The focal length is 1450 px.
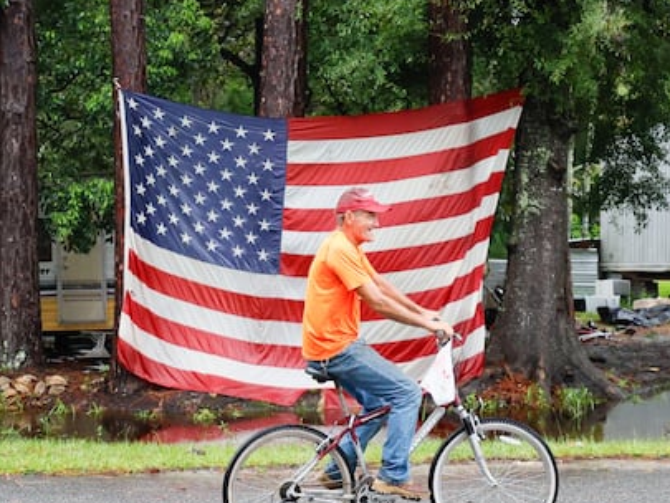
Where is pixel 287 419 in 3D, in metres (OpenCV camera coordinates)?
(-0.54, 1.90, 16.49)

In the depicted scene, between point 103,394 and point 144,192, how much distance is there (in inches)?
125

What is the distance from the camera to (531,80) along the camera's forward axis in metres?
17.7

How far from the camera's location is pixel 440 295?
16.9m

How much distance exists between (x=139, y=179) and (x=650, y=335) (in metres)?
16.0

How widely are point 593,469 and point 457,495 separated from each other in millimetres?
3294

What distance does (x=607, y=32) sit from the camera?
655 inches

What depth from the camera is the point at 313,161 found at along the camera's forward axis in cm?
1699

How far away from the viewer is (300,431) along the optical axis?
301 inches

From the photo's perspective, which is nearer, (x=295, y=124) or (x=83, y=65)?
(x=295, y=124)

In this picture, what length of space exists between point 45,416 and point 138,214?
2.72 m

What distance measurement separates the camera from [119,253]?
18.7 meters

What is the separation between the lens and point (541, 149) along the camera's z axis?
1836 cm

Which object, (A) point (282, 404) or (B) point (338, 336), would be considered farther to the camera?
(A) point (282, 404)

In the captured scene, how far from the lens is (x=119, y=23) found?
62.1 ft

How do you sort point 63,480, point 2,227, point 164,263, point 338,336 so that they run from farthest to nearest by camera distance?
point 2,227
point 164,263
point 63,480
point 338,336

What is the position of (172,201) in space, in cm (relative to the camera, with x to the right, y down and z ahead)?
(-185, -58, 1663)

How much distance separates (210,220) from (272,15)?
11.6ft

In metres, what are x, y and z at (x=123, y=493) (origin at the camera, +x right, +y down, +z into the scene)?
(-1.41, 1.61, 9.70)

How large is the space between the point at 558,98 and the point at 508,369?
3.46m

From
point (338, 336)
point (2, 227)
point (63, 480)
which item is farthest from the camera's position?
point (2, 227)

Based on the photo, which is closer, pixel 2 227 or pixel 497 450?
pixel 497 450

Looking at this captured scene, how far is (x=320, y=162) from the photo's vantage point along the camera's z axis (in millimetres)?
16988
